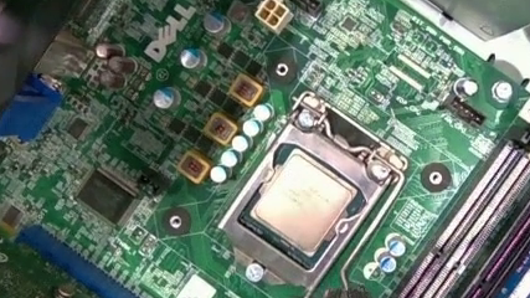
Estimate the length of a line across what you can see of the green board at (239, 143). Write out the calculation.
Physical size ≈ 16.9 cm
Edges: (72, 29), (412, 262)
Size in the image = √((412 - 72)² + (262 - 29)²) = 412 px
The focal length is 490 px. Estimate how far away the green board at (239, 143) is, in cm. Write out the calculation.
Distance from the camera = focal length · physical size / size in the image = 490 · 16.9 / 412 = 20.1 cm
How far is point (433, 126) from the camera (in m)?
0.199
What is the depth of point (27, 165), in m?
0.202
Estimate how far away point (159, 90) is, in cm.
19.1
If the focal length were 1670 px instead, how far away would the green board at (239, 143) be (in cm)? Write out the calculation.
Distance from the camera = focal length · physical size / size in the image = 1670 · 16.9 / 412 = 68.5 cm
